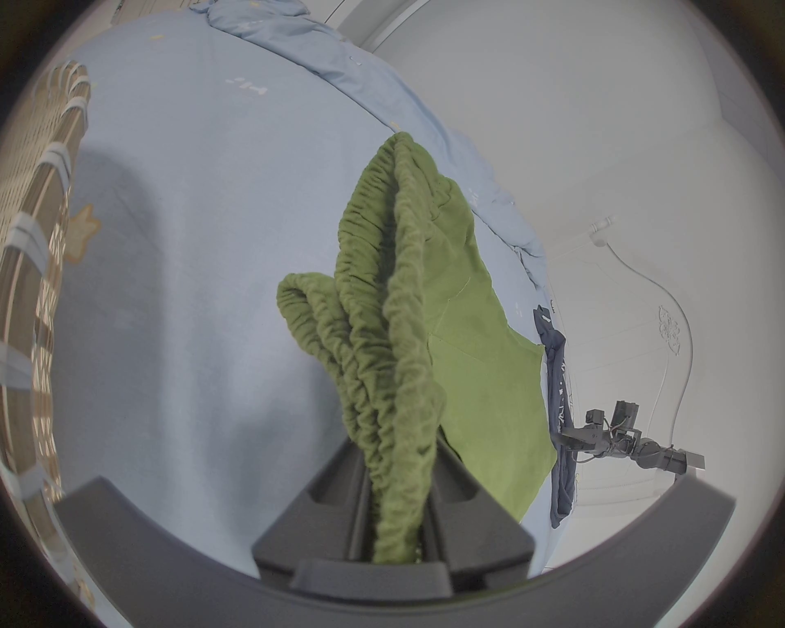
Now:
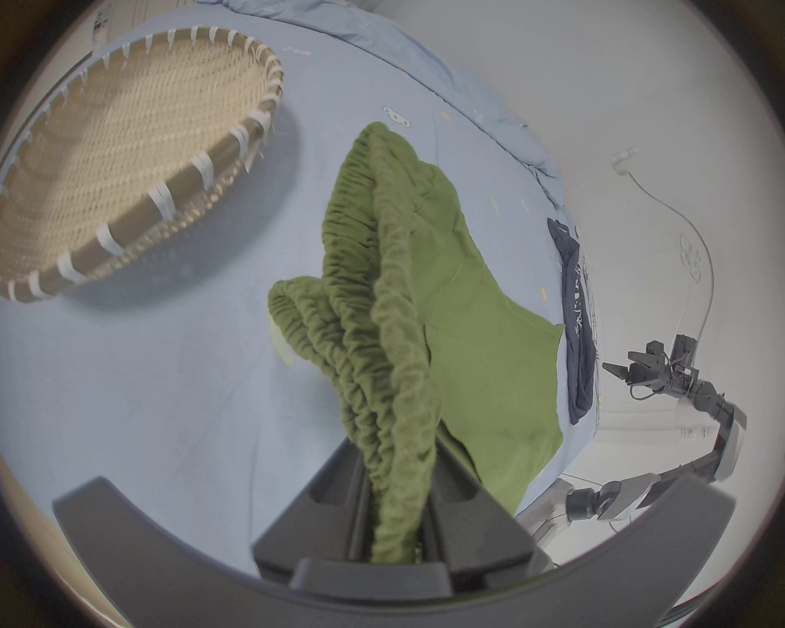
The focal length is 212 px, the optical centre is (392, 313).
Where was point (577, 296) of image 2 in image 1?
[560, 392]
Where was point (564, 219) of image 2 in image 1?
[544, 301]
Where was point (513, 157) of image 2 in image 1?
[501, 241]
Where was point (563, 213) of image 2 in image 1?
[543, 294]
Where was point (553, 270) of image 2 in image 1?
[541, 378]
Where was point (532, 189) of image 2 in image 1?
[520, 278]
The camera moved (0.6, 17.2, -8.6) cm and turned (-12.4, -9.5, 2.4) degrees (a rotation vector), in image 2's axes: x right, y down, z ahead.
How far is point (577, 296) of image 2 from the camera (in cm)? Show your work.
Match in image 1: (560, 392)
Lens distortion: too large to triangulate
Depth ≈ 55.4 cm
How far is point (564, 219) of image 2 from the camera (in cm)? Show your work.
Match in image 1: (544, 301)
Lens distortion: too large to triangulate
Depth ≈ 77.3 cm
